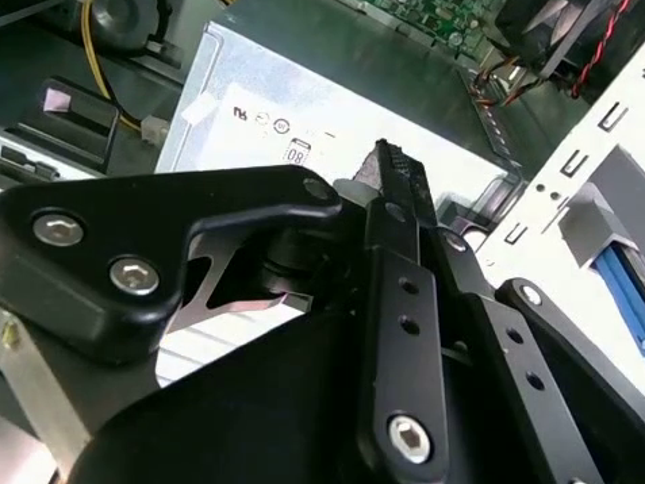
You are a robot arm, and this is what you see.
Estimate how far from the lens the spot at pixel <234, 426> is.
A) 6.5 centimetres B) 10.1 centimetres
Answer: A
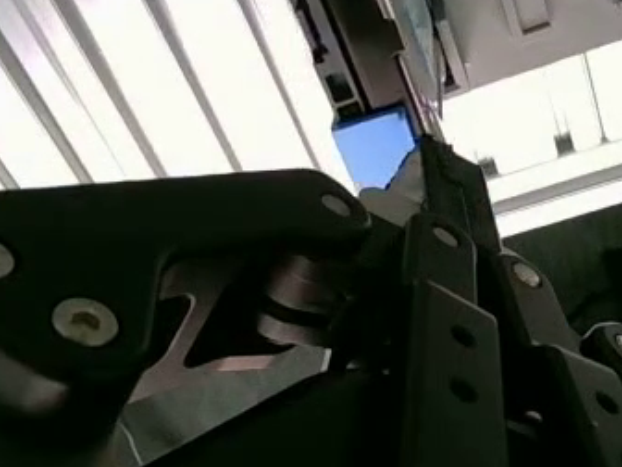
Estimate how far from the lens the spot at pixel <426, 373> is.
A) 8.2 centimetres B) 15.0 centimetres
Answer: A
